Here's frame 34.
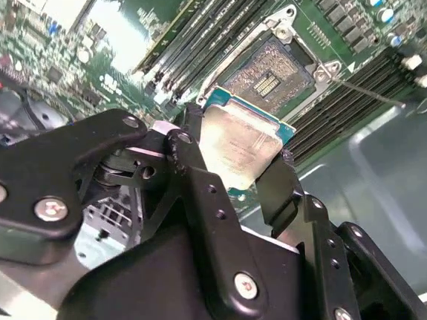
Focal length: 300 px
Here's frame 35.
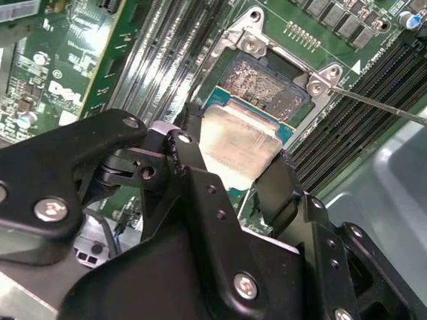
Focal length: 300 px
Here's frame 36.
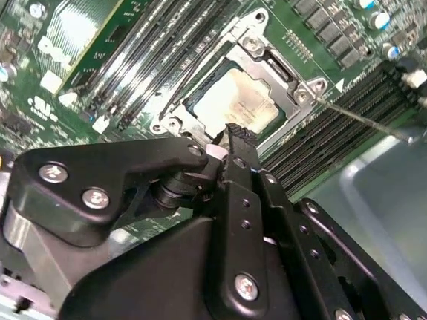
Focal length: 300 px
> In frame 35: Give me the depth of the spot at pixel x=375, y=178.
19.2 cm.
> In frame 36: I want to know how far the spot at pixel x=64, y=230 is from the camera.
6.5 cm.
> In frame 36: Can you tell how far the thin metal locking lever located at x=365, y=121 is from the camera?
19.3 cm.
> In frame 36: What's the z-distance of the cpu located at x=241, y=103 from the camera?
18.3 cm.
